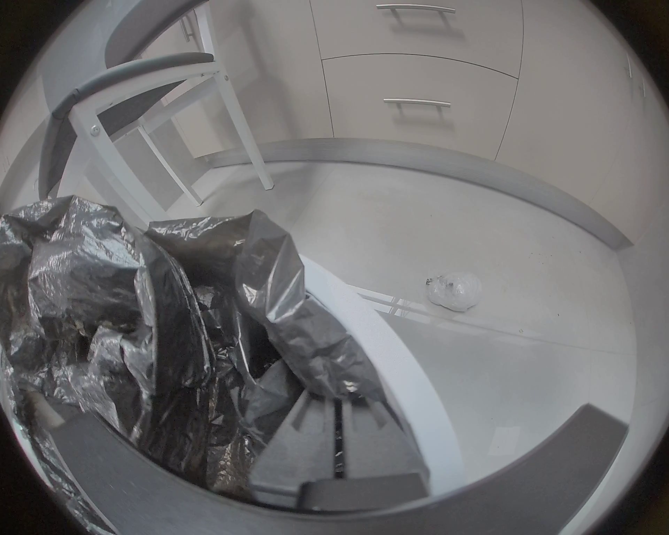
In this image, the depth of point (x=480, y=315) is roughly 10 in.
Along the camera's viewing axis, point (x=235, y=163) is 29 in out.
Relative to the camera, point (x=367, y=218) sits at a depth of 17 in.
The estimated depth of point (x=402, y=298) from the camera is 12 in.
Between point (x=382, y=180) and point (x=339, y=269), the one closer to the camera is point (x=339, y=269).
